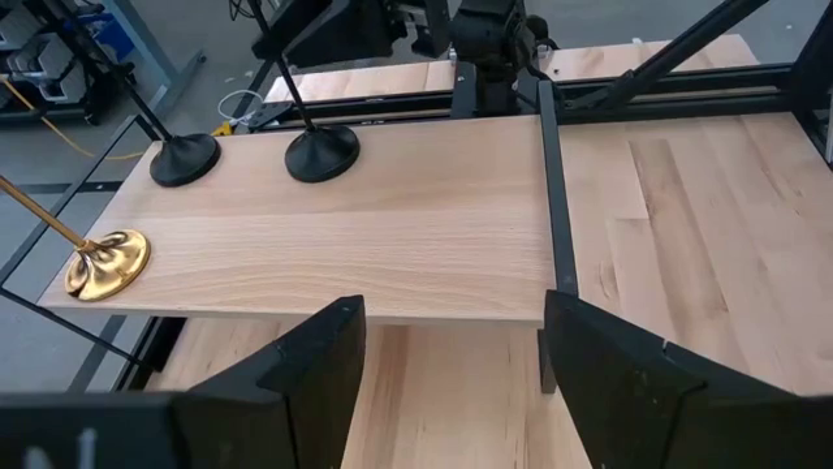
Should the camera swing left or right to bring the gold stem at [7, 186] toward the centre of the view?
left
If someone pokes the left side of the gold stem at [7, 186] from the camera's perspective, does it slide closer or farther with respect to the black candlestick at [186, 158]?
closer
